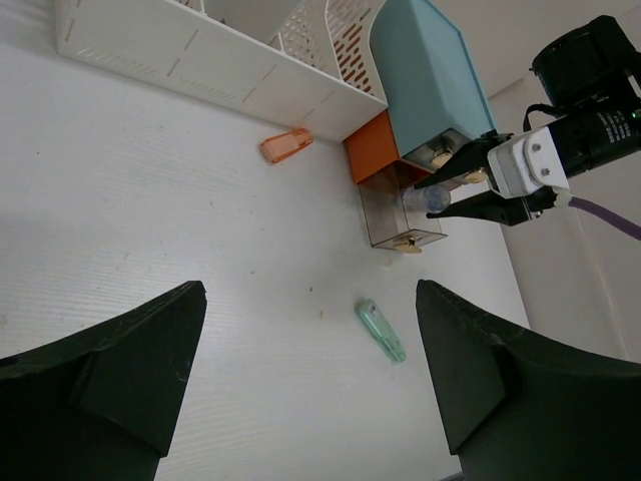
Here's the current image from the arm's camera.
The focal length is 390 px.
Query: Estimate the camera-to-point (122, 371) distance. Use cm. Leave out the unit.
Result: 9.0
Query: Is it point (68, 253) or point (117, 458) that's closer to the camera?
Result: point (117, 458)
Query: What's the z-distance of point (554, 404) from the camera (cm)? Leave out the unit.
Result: 6.1
